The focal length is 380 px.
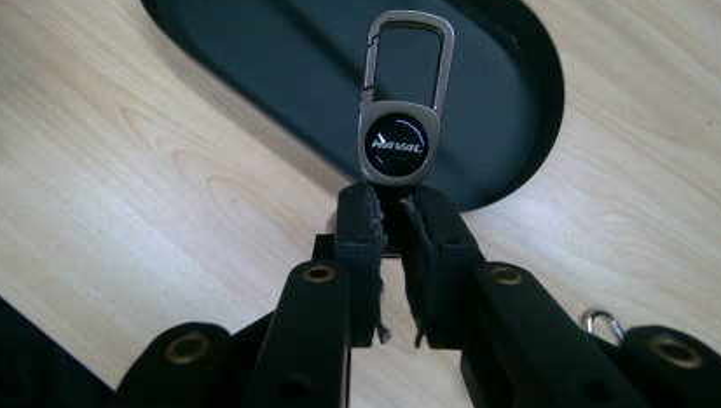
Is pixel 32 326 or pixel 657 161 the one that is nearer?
pixel 32 326

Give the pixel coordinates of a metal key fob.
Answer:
(395, 145)

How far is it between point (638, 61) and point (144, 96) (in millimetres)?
343

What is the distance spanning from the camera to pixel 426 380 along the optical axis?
0.798 feet

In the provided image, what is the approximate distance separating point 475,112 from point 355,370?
188 mm

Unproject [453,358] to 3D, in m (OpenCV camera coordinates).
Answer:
(0.060, 0.100, 0.245)

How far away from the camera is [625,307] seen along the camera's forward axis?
251mm

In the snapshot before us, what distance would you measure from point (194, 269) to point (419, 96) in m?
0.19

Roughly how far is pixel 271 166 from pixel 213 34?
0.10 metres

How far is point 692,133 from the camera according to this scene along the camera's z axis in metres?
0.26

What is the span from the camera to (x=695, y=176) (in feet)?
0.85

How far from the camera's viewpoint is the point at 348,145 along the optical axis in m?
0.25

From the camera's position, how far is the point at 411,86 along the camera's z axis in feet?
0.84

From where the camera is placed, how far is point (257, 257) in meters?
0.25

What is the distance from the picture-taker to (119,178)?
0.811 feet

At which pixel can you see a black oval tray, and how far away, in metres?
(278, 72), 0.255 metres

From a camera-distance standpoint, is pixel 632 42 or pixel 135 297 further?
pixel 632 42

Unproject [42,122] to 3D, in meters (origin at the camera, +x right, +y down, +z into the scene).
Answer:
(-0.210, -0.054, 0.248)
